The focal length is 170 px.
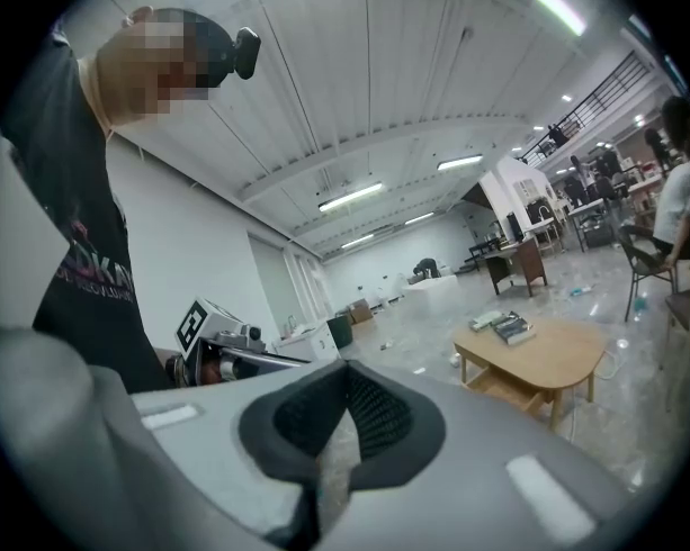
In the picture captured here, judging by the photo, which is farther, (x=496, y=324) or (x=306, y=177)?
(x=306, y=177)

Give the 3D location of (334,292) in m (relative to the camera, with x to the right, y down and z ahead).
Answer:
(-0.320, 0.551, 5.323)

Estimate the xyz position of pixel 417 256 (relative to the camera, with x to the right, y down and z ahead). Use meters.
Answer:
(2.251, -0.583, 5.059)

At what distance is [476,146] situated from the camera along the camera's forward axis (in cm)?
264.9

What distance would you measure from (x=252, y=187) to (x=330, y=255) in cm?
349.3

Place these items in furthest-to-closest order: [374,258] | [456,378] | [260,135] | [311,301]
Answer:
[374,258] → [311,301] → [260,135] → [456,378]

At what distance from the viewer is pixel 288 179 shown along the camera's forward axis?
2.033 meters

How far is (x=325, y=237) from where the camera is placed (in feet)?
16.389

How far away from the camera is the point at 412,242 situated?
510.5 cm

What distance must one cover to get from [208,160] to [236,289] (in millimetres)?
1536

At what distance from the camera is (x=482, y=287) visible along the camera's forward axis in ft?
10.564

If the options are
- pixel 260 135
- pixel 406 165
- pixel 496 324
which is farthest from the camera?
pixel 406 165

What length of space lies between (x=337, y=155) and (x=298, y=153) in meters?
0.504

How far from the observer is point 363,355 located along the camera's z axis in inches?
103.38

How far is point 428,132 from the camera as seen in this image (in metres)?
1.858

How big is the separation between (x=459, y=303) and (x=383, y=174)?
296.6 centimetres

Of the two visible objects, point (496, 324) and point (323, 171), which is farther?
point (323, 171)

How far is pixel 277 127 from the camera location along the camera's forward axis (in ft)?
4.734

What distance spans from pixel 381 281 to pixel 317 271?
77.25 inches

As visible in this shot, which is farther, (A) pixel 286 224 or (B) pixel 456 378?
(A) pixel 286 224

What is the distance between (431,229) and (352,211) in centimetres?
288.1

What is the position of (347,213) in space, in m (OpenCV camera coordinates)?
(0.050, -1.460, 3.837)

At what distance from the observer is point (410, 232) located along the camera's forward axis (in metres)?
5.137
